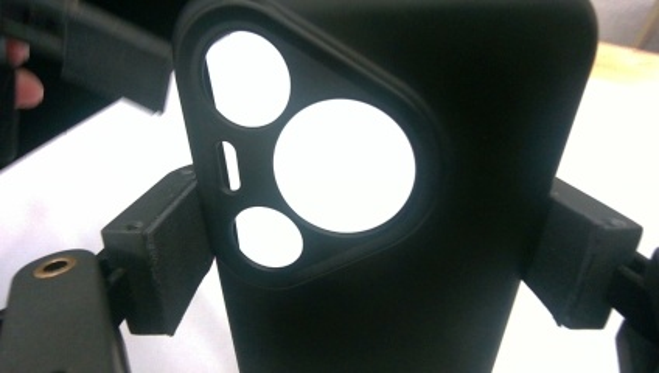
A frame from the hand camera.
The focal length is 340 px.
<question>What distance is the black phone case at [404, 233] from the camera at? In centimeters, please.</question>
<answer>7.7 centimeters</answer>
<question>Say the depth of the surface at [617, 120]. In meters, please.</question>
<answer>0.281 meters</answer>
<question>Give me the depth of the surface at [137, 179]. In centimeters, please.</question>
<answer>33.4 centimeters</answer>
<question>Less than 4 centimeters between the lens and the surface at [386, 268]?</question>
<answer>No</answer>
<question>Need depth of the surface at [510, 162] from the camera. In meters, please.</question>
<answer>0.071 meters</answer>
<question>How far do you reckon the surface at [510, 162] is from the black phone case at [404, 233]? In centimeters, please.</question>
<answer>2.7 centimeters</answer>
